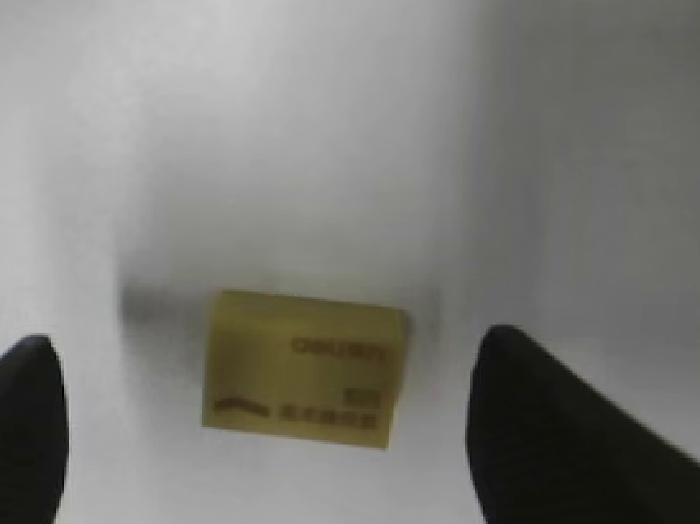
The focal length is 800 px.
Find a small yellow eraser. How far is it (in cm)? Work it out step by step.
Location: (301, 367)
Opposite edges: (208, 358), (399, 379)
Span in pixels = √((399 - 208)² + (379 - 358)²) = 192 px
True span ≈ 3.1 cm
Depth = focal length × true span / span in pixels = 800 × 3.1 / 192 = 12.9 cm
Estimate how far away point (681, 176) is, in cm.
12.2
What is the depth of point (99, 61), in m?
0.12
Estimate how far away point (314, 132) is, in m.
0.12
